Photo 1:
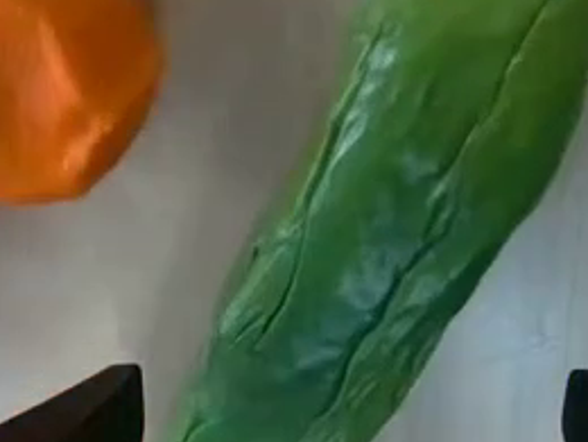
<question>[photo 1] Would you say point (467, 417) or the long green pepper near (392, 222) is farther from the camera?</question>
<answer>point (467, 417)</answer>
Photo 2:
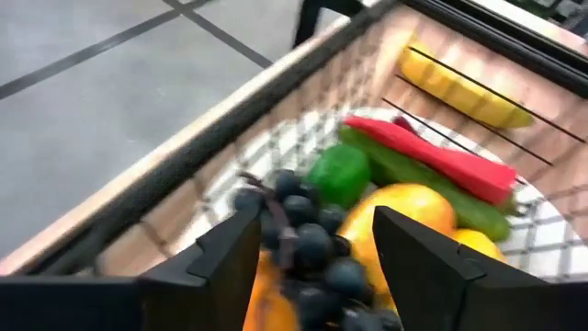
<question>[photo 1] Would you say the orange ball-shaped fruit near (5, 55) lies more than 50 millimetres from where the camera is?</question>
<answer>yep</answer>
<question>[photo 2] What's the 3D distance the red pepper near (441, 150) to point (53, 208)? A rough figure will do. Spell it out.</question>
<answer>one thousand three hundred fifteen millimetres</answer>
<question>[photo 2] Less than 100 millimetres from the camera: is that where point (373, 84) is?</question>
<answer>nope</answer>
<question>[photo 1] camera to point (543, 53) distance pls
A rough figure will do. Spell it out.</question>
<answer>eighty-five millimetres</answer>
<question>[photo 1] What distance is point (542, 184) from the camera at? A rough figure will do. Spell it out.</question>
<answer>ninety-three millimetres</answer>
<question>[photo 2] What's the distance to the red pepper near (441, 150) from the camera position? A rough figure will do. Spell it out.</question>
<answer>two hundred fifty-two millimetres</answer>
